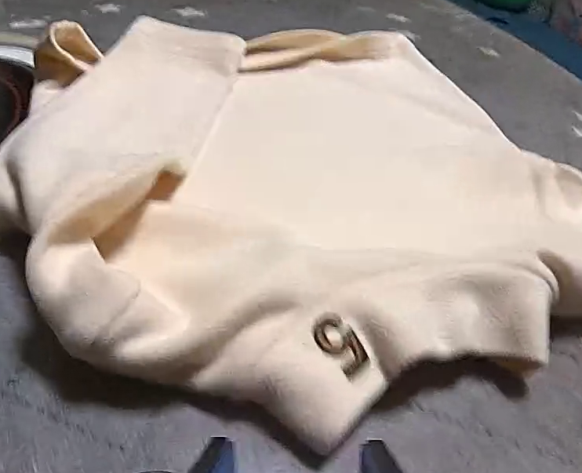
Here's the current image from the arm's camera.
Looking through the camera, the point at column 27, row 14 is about 44 cm away.
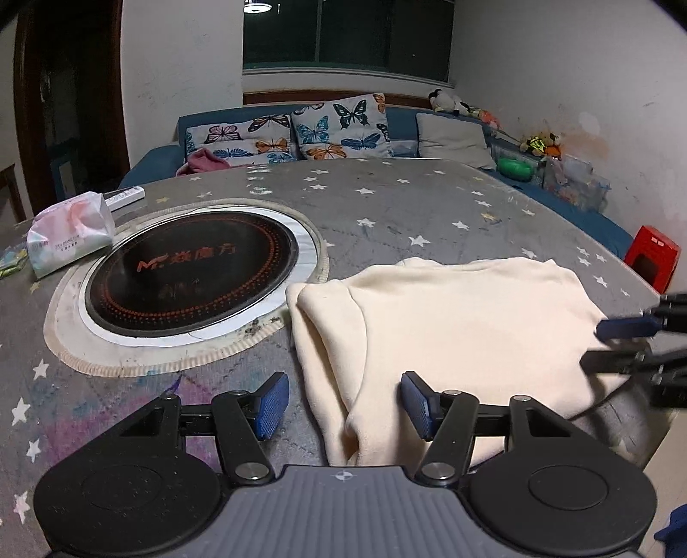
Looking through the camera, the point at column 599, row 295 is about 28 cm away.
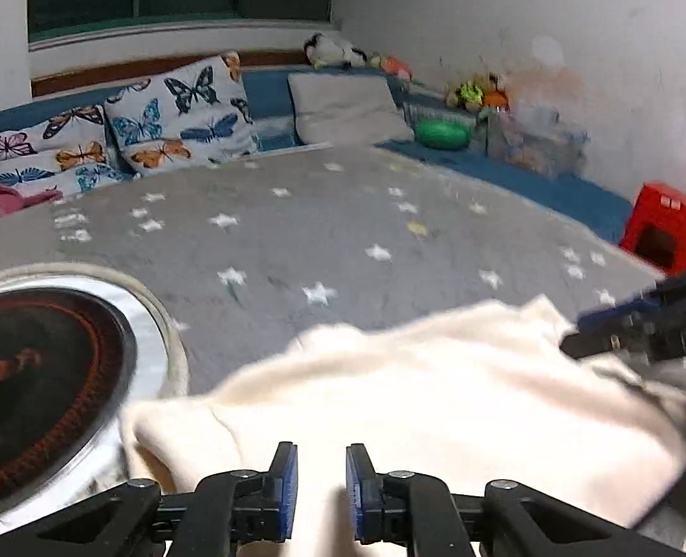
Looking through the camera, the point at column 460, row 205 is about 53 cm away.
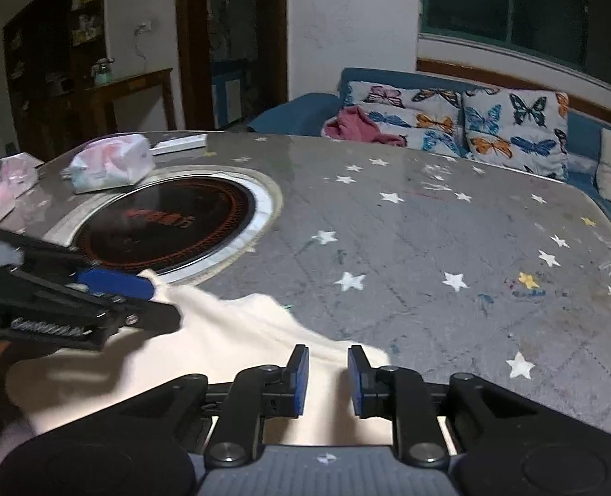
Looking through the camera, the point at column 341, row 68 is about 179 cm away.
